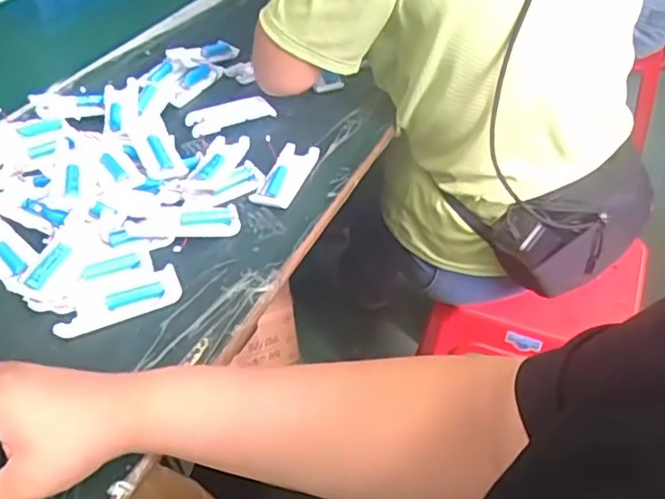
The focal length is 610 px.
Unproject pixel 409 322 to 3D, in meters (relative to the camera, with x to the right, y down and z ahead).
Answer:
(0.192, 0.183, 1.503)

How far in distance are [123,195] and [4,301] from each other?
141mm

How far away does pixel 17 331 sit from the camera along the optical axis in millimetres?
521

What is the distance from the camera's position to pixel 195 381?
1.399 ft

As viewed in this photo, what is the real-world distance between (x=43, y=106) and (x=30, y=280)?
29.2 centimetres

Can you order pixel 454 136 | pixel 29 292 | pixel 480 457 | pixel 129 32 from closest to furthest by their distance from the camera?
pixel 480 457 < pixel 29 292 < pixel 454 136 < pixel 129 32

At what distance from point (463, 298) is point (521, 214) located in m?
0.207

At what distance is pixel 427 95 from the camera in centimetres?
65.9

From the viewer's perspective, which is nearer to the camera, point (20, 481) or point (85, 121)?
point (20, 481)

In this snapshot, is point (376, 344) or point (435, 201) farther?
point (376, 344)

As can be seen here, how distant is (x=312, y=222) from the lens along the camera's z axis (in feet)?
2.024

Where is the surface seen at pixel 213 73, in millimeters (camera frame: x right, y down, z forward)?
(-163, -242, 842)

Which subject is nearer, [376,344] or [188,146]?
[188,146]

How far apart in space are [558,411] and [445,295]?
1.778 feet

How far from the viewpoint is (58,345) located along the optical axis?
0.513 metres

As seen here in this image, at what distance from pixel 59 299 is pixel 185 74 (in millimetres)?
409

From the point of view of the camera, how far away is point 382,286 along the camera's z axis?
151.0 cm

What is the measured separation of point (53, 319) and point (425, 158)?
1.488ft

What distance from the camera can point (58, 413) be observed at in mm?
397

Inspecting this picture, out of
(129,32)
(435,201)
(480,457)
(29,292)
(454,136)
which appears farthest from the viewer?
(129,32)

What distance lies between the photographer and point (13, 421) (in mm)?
391

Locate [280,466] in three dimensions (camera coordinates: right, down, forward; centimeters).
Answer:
(-3.6, 14.9, 42.0)

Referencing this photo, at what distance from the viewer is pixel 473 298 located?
2.897 feet
